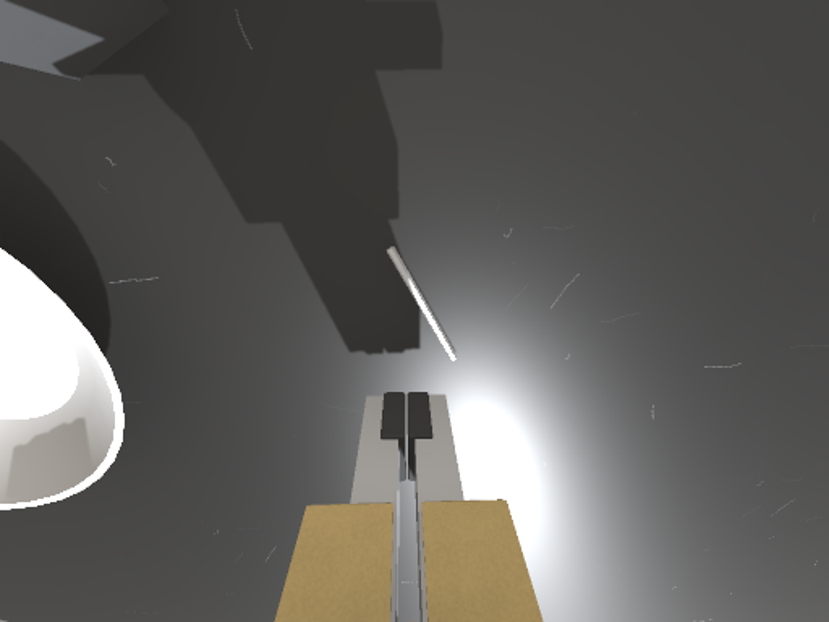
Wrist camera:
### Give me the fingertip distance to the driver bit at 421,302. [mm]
The distance from the fingertips to the driver bit at 421,302 is 46 millimeters.

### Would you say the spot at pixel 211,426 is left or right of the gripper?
Relative to my fingers, the spot at pixel 211,426 is on my left.

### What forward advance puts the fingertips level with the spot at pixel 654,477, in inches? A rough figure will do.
For the fingertips to be even with the spot at pixel 654,477, the arm must advance 1 inch.

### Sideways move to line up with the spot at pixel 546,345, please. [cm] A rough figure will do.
Lining my fingers up with the spot at pixel 546,345 takes a sideways move of 6 centimeters right.

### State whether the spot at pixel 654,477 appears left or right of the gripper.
The spot at pixel 654,477 is positioned to the gripper's right.

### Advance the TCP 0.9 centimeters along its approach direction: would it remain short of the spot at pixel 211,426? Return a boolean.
true

